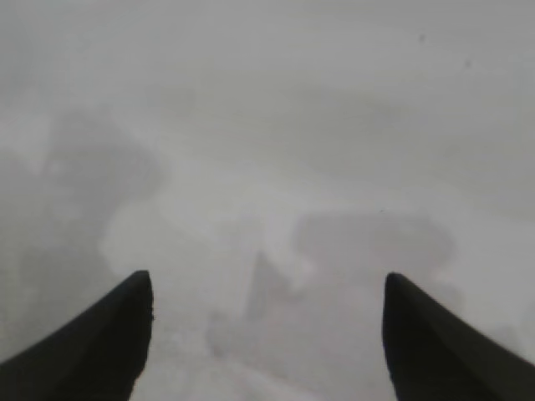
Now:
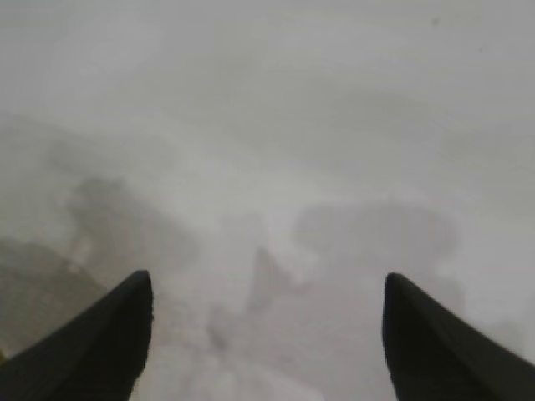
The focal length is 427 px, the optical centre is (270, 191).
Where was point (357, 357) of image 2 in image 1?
[355, 363]
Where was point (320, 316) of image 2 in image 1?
[318, 322]
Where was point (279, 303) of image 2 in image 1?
[277, 310]
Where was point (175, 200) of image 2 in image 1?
[175, 206]
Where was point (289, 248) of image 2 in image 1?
[287, 255]
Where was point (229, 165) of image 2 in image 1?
[228, 172]
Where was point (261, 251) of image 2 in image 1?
[259, 257]
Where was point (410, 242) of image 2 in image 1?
[407, 249]
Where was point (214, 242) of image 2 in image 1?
[213, 249]
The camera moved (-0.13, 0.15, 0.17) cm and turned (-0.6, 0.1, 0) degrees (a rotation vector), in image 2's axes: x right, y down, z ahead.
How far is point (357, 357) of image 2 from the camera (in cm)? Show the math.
Match in image 1: (355, 363)
Lens distortion: small
With the camera's turn undone = (355, 363) rotated by (0.6, -0.1, 0) degrees = (354, 358)
Shift in x = 354 - 357 = -3 px, too small to triangulate
Depth by eye ~ 23.6 cm
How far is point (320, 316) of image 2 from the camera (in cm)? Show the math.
Match in image 1: (318, 322)
Lens distortion: small
With the camera's turn undone = (318, 322) rotated by (0.6, -0.1, 0) degrees = (317, 317)
Shift in x = 317 - 320 = -3 px, too small to triangulate
Depth by eye ~ 24.5 cm
